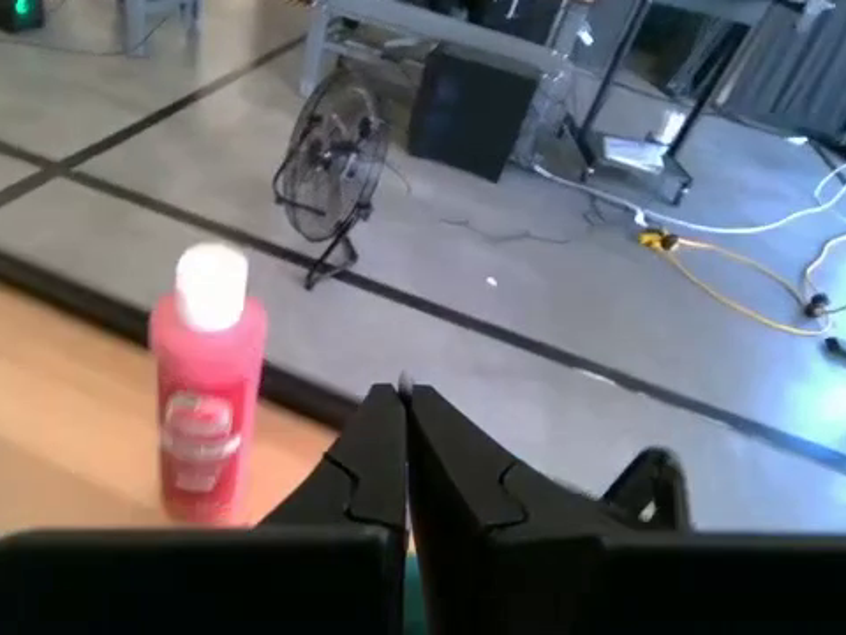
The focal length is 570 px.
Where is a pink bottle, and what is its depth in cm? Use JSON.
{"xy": [208, 320], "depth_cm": 23.3}
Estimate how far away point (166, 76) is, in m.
2.83
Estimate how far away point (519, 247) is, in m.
2.31
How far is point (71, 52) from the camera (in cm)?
280.7
